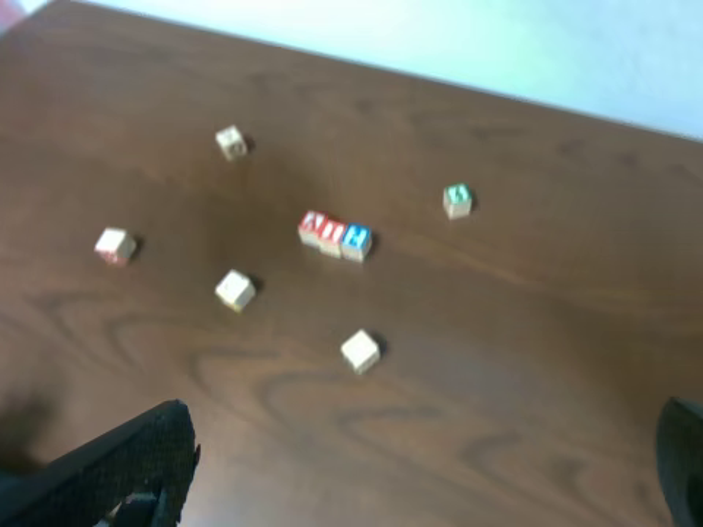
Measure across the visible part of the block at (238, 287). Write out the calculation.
True span: about 4.0 cm
Endpoints: (224, 304), (247, 277)
Apparent span = sqrt((247 - 224)^2 + (304 - 277)^2) = 35 px
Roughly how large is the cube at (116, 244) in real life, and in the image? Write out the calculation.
True span: about 4.6 cm
Endpoints: (105, 261), (125, 232)
Apparent span = sqrt((125 - 105)^2 + (261 - 232)^2) = 35 px
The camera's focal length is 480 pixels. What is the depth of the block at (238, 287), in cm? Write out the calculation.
Depth = focal length * true span / apparent span = 480 * 4.0 / 35 = 54.9 cm
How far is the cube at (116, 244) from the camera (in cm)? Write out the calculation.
Depth = focal length * true span / apparent span = 480 * 4.6 / 35 = 63.1 cm
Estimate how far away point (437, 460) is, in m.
0.488
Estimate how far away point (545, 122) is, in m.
0.757
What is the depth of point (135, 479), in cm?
8.0
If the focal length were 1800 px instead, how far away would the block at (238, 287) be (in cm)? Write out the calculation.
Depth = focal length * true span / apparent span = 1800 * 4.0 / 35 = 205.7 cm
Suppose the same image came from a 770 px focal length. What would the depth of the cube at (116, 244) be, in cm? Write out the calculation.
Depth = focal length * true span / apparent span = 770 * 4.6 / 35 = 101.2 cm
